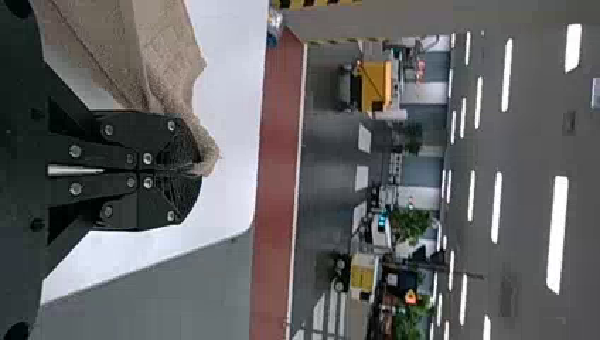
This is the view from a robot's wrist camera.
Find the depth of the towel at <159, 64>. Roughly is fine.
About 0.3 m.
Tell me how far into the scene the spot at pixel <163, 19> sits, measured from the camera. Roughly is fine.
Somewhere near 0.3 m.
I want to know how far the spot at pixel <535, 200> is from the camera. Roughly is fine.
The camera is 4.1 m from the spot at pixel <535, 200>.
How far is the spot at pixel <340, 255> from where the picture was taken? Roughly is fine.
5.6 m or so.
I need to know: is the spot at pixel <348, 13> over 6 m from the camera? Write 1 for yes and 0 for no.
0
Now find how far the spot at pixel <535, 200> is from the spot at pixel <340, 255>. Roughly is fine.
Best guess: 3.1 m.
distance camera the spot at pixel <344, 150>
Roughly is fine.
About 5.5 m from the camera.
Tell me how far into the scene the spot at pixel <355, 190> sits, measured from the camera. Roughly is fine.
Roughly 6.8 m.
